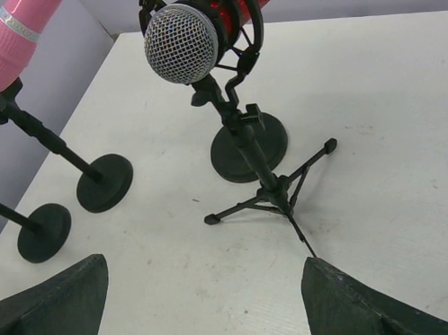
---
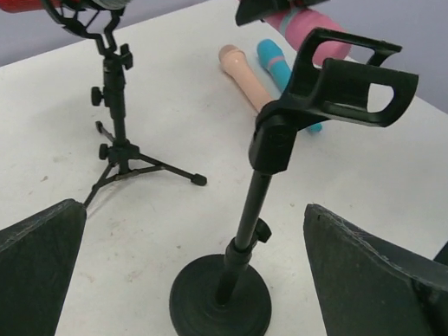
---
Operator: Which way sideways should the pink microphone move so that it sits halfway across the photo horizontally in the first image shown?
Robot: right
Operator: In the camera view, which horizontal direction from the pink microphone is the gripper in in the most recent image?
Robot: left
